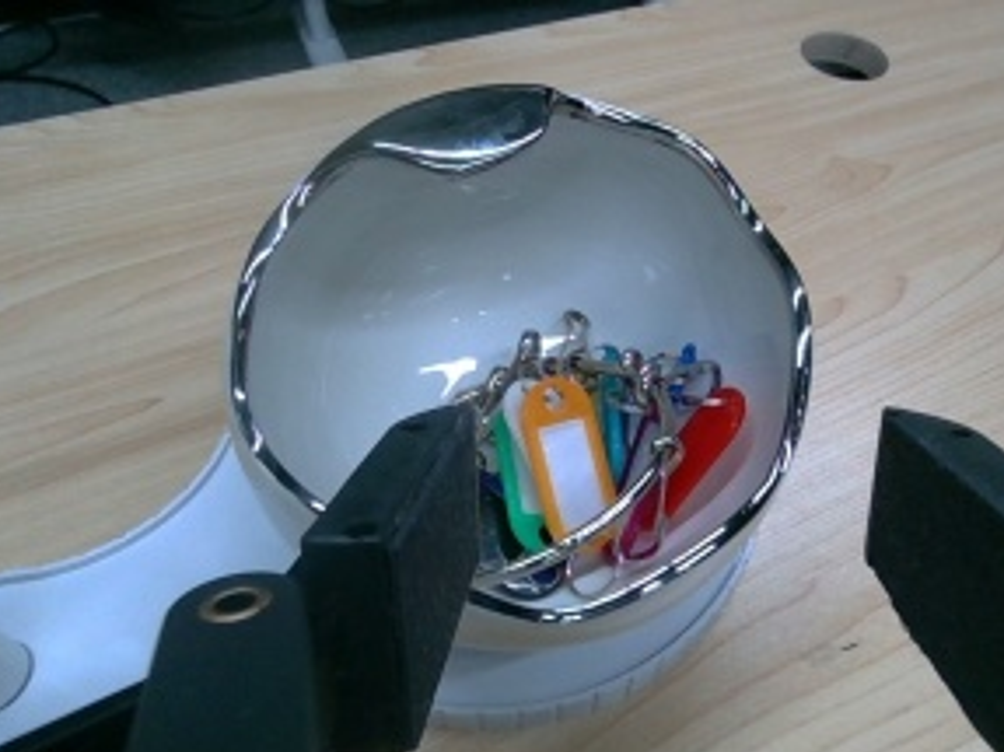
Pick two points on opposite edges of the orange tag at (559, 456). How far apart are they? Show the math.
Actual span ≈ 1.9 cm
Edge pixels: (534, 463), (604, 444)
Span in the image = √((604 − 534)² + (463 − 444)²) = 73 px
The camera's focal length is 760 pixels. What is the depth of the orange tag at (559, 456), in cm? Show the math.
Depth = focal length × actual span ÷ span in the image = 760 × 1.9 ÷ 73 = 19.8 cm
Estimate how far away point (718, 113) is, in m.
0.376
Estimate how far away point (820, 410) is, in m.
0.275
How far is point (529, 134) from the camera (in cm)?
16.4
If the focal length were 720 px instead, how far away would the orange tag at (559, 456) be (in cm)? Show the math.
Depth = focal length × actual span ÷ span in the image = 720 × 1.9 ÷ 73 = 18.7 cm
